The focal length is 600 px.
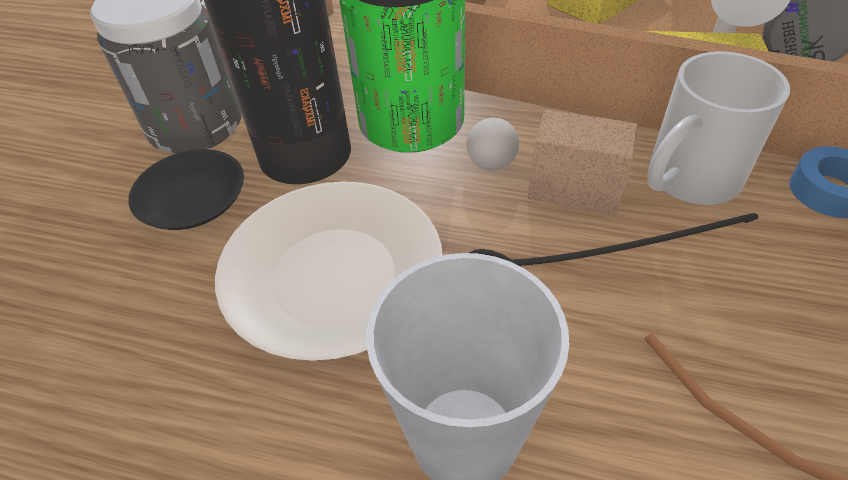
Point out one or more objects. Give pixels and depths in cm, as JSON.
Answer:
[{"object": "bowl", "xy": [186, 189], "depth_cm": 46.2}, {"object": "jar", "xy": [169, 70], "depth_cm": 43.4}]

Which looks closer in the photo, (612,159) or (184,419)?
(184,419)

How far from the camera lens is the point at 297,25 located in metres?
0.375

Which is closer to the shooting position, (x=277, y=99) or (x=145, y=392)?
(x=145, y=392)

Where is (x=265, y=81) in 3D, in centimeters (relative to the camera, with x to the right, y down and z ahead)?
(-10.5, -10.5, 39.6)

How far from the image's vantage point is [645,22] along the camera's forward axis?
0.593 metres

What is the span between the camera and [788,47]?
517 mm

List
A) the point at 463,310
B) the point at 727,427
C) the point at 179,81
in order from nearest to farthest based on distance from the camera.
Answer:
the point at 463,310 → the point at 727,427 → the point at 179,81

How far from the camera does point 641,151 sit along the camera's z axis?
47.4cm

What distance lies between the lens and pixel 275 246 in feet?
1.361

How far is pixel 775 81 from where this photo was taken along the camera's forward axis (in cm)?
39.9

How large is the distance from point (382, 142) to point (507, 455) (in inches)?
11.03

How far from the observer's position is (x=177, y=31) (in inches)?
16.68

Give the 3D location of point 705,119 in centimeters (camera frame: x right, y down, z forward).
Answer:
(18.1, -7.8, 38.6)

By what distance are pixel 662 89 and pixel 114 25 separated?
1.315ft

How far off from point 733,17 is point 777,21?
4.4 cm

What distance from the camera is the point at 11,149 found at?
1.675 ft

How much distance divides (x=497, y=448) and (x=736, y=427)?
0.155 metres
